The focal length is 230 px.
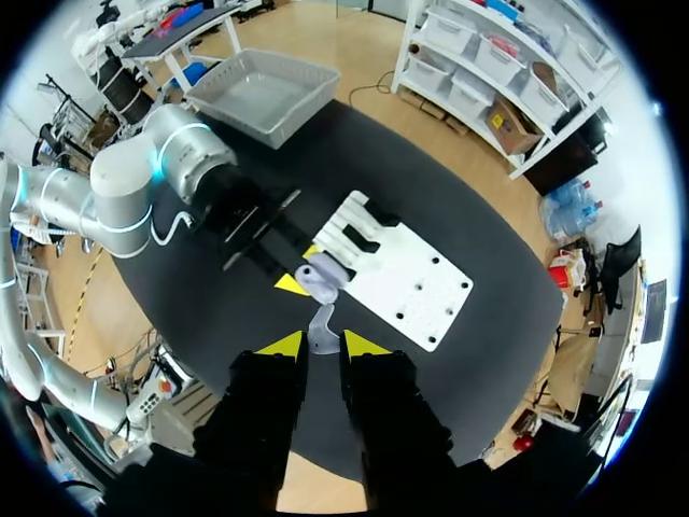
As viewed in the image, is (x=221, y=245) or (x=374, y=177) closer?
(x=221, y=245)

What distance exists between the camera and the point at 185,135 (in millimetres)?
231

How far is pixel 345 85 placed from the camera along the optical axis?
1440 mm

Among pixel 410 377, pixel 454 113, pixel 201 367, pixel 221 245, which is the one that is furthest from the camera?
pixel 454 113

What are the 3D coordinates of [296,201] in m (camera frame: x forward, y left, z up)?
(0.417, 0.064, 0.092)

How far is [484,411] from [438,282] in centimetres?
34.6

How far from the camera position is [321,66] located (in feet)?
1.333

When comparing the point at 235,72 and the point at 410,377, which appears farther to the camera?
the point at 235,72

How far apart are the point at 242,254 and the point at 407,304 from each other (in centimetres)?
27.8

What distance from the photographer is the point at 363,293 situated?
14.86 inches

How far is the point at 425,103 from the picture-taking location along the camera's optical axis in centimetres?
134.6

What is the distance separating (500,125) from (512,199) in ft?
1.792

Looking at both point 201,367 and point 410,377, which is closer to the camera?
point 410,377

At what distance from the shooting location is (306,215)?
0.411 m

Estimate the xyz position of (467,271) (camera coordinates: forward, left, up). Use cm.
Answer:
(38.8, -26.7, -4.0)

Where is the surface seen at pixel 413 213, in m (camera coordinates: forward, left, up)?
(0.413, -0.158, 0.072)

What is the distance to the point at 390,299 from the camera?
37.5 cm

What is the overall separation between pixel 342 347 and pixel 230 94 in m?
0.688

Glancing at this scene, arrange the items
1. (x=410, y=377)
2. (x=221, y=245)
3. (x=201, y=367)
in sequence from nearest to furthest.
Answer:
(x=410, y=377)
(x=221, y=245)
(x=201, y=367)

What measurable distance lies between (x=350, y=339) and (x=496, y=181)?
1.751 meters

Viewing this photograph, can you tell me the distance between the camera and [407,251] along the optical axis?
0.391m

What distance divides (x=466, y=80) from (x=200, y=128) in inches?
64.80

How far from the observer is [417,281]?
380 mm
